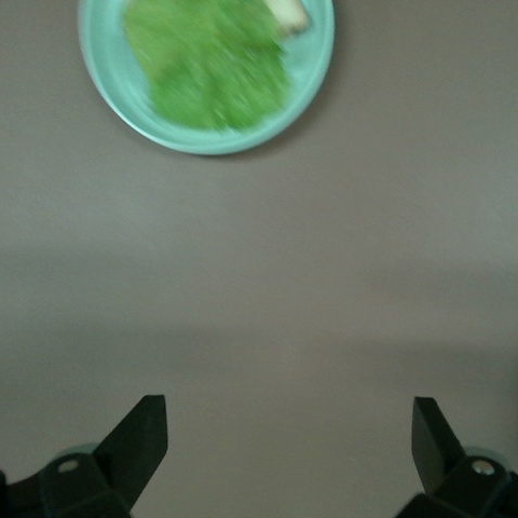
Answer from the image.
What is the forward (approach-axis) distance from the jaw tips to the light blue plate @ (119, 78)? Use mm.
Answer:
~190 mm.
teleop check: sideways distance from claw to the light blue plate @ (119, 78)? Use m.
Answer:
Left by 0.149 m.
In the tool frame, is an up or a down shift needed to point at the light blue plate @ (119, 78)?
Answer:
Up.
